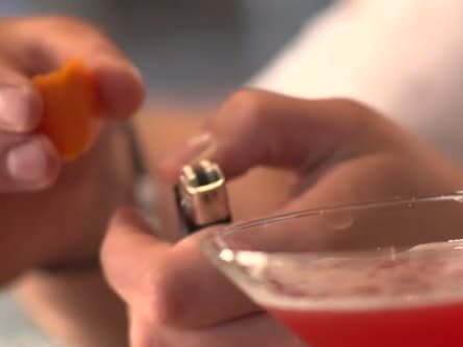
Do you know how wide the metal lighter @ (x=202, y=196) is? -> Around 2.2 cm.
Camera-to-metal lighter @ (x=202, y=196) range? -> Around 40.9 cm.
